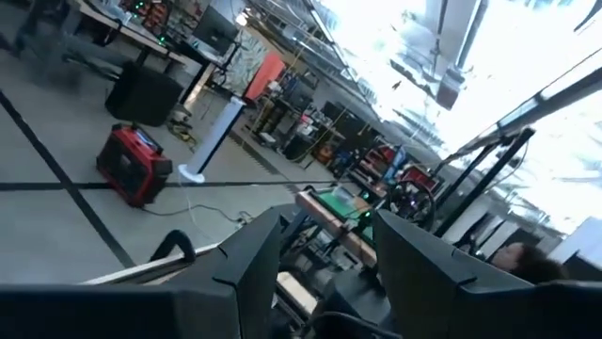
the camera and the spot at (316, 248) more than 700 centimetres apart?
Nope
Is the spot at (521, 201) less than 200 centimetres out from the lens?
Nope
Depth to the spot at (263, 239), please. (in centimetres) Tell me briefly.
Looking through the camera, the spot at (263, 239) is about 7.9 centimetres away.
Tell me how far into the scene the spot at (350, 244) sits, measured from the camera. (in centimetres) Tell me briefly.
Relative to the camera, the spot at (350, 244) sits at a depth of 176.7 centimetres.
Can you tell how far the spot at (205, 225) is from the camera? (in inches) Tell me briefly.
The estimated depth of the spot at (205, 225) from the camera is 100.8 inches.
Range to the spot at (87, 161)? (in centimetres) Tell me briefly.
Measured from the camera, the spot at (87, 161) is 227.0 centimetres away.
